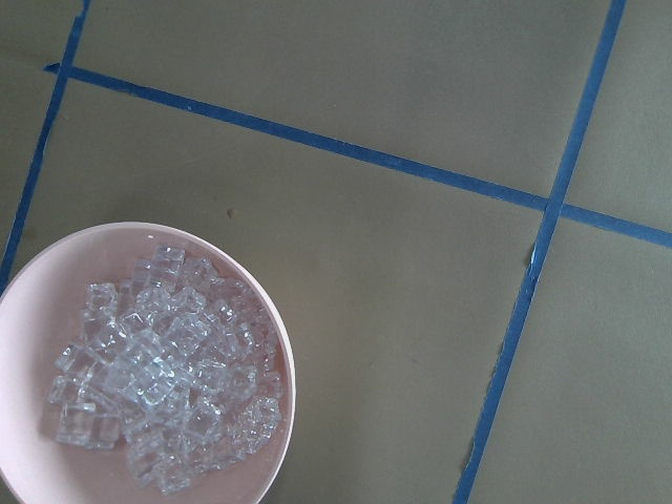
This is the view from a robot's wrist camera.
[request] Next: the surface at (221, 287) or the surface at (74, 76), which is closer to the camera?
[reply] The surface at (221, 287) is the nearer one.
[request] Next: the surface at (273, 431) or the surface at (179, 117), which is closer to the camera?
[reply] The surface at (273, 431) is the nearer one.
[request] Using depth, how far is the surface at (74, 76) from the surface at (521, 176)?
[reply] Estimated: 36.5 cm.
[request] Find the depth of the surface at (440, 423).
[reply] 36.3 cm from the camera.
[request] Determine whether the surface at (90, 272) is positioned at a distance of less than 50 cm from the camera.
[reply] Yes
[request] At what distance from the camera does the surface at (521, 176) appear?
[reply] It's about 35.7 cm away.
